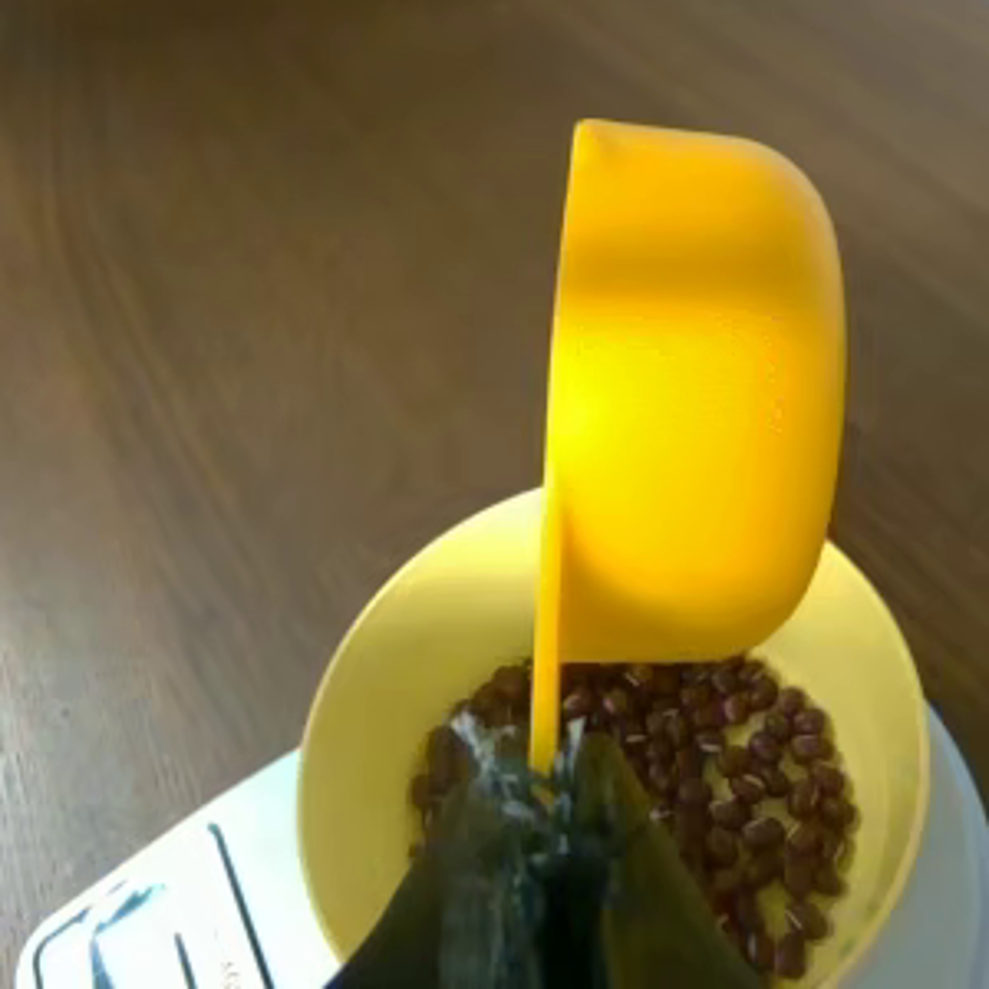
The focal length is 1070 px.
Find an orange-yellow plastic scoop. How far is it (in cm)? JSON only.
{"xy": [693, 423], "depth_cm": 10.0}
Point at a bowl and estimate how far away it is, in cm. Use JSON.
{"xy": [436, 631], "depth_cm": 24.1}
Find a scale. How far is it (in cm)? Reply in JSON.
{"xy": [196, 918], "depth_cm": 25.9}
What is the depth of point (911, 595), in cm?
30.0
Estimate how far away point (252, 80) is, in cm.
58.5
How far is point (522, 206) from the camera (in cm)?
45.7
